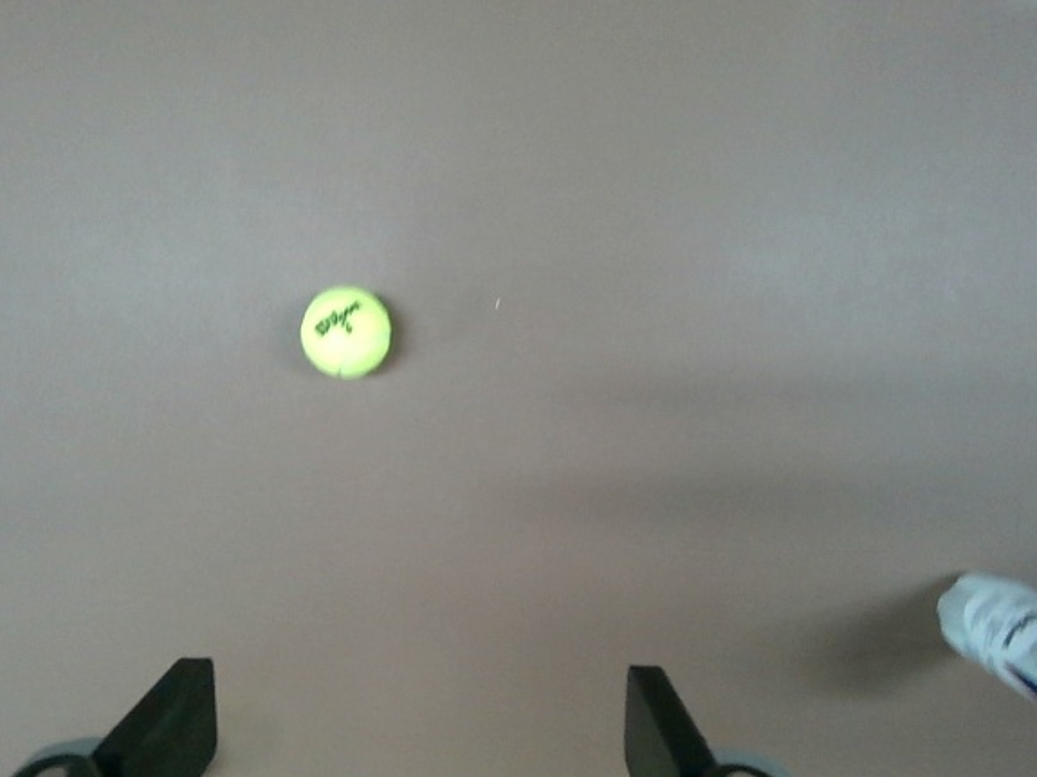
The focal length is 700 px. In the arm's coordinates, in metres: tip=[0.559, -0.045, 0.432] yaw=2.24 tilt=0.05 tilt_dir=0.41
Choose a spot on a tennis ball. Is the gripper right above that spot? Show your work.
Tennis ball: pixel (345, 332)
Where the gripper would land: (459, 445)
Offset right in the image ≈ -0.082 m
Offset up in the image ≈ 0.097 m
Image right, in the arm's axes = (cos(yaw), sin(yaw)) = (cos(2.24), sin(2.24)) = (-0.620, 0.784)
Image up, in the arm's axes = (-sin(yaw), cos(yaw)) = (-0.784, -0.620)
Move = offset right · image right + offset up · image up = -0.082 · (-0.620, 0.784) + 0.097 · (-0.784, -0.620) = (-0.025, -0.124) m
Target = tip + move = (0.559, -0.045) + (-0.025, -0.124) = (0.534, -0.169) m
Length of the move = √((-0.025)² + (-0.124)²) = 0.126 m
Lined up (within 0.02 m)? 0.126 ≥ 0.02, so no
